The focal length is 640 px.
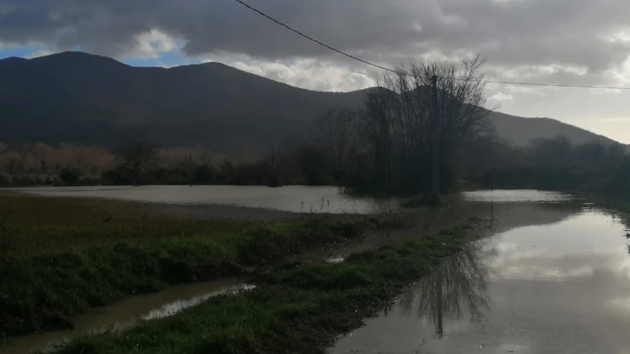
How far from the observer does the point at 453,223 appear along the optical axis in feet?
94.6

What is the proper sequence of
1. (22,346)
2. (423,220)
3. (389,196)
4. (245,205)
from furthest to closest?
(389,196) → (245,205) → (423,220) → (22,346)

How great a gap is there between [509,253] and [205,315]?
11.5m

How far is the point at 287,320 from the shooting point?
955cm

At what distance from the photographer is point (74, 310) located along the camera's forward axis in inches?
440

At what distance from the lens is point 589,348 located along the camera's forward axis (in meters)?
8.90

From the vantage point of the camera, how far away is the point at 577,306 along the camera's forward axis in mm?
11680

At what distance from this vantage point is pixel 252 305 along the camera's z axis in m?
10.8

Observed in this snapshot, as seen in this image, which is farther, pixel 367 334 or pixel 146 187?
pixel 146 187

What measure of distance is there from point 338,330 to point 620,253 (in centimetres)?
1257

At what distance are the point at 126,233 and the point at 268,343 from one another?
12.7 m

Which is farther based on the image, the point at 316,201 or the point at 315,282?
the point at 316,201

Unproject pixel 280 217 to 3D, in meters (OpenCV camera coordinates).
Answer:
(-1.61, 1.85, 29.54)

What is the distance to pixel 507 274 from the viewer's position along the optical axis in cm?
1519

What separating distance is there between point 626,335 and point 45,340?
8647 mm

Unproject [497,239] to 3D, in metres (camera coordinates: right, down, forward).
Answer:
(6.30, 2.16, 22.90)

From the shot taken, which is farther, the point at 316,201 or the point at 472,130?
the point at 472,130

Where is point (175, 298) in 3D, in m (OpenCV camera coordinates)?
(-2.88, 2.50, 13.02)

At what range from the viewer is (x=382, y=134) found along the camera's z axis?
68749 millimetres

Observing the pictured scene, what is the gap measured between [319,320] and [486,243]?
13.1 m

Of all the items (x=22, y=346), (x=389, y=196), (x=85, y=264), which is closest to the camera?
(x=22, y=346)

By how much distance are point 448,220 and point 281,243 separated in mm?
13381

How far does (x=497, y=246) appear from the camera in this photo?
20.7 meters
